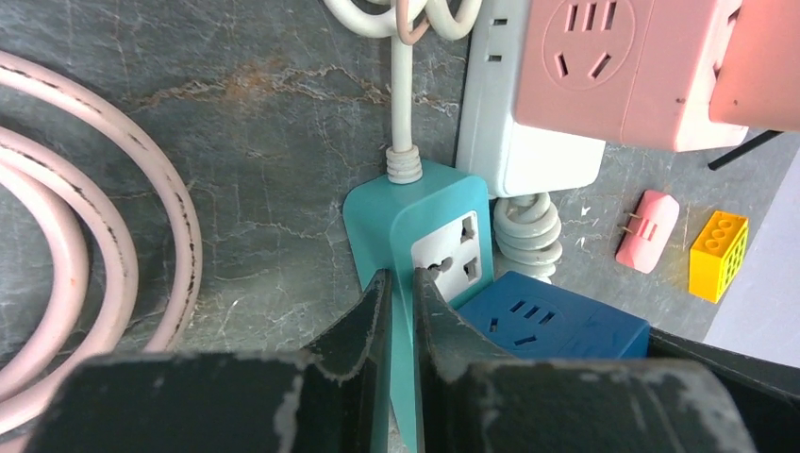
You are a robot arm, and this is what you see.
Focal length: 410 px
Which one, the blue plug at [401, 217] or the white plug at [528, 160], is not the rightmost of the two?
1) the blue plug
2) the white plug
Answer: 1) the blue plug
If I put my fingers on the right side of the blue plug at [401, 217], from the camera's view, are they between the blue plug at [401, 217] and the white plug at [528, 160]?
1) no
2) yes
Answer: 2) yes
